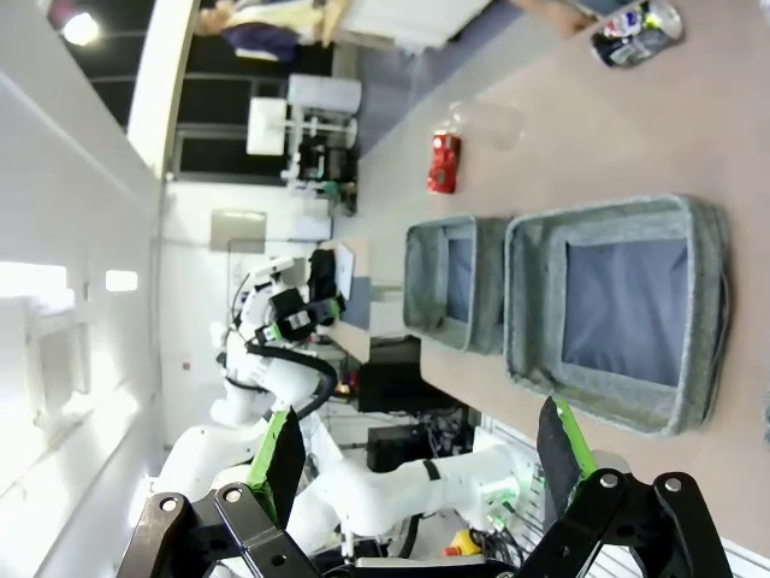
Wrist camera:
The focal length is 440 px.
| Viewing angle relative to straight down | 72 degrees |
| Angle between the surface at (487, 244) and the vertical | 4 degrees |
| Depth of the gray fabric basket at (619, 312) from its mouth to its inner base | 0.072 m |
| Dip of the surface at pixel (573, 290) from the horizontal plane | 4 degrees |
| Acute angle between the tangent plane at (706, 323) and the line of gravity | 2 degrees |
